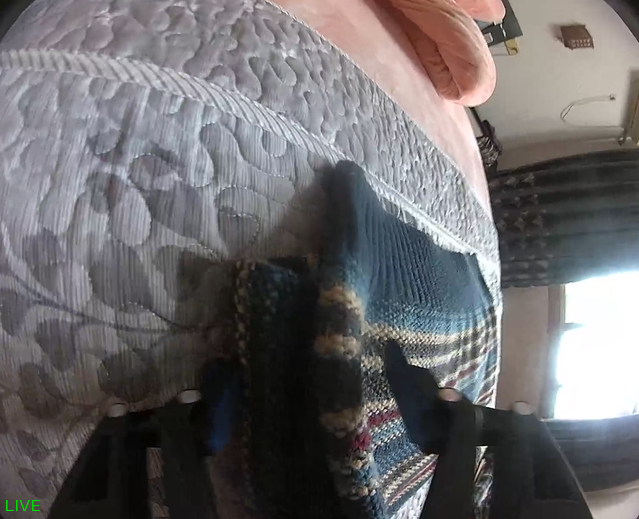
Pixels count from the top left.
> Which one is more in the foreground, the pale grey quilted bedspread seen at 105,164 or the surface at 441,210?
The pale grey quilted bedspread seen at 105,164, I think.
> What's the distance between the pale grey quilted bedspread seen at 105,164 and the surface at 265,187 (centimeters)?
Approximately 7.9 centimetres.
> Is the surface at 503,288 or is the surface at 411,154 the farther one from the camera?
I'd go with the surface at 503,288.
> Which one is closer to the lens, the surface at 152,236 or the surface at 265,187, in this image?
It looks like the surface at 152,236 is nearer.
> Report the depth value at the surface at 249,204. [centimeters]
Roughly 12.1 centimetres from the viewpoint.
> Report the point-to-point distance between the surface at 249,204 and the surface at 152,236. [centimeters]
Close to 4.9 centimetres.
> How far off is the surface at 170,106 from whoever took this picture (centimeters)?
Depth: 9.3 centimetres.
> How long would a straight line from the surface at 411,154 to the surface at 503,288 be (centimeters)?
Somewhere around 233.1 centimetres.
